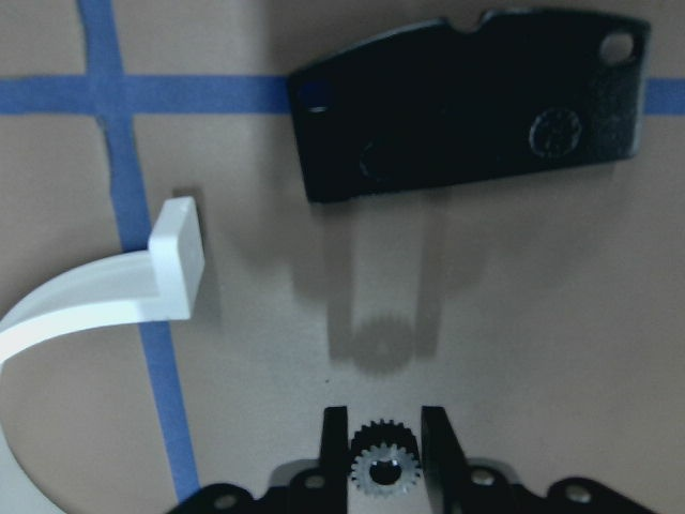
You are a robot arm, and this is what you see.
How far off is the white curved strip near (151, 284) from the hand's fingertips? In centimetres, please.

The fingertips are 8.6 cm from the white curved strip near (151, 284).

